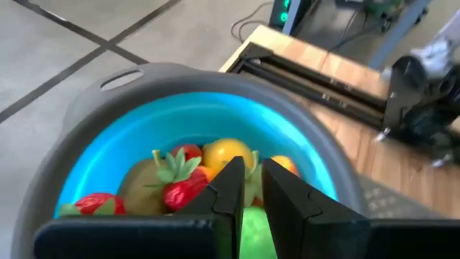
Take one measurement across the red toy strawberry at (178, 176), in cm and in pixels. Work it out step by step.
Physical size: about 2.6 cm
Opposite edges: (162, 181), (201, 171)
Size in the image = sqrt((201 - 162)^2 + (181 - 171)^2) = 40 px
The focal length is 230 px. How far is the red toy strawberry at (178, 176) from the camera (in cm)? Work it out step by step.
Distance from the camera = focal length * physical size / size in the image = 230 * 2.6 / 40 = 14.9 cm
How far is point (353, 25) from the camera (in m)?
2.077
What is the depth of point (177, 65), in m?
0.198
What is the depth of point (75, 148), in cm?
15.3
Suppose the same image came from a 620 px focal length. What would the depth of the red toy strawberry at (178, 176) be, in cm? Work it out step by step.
Distance from the camera = focal length * physical size / size in the image = 620 * 2.6 / 40 = 40.3 cm
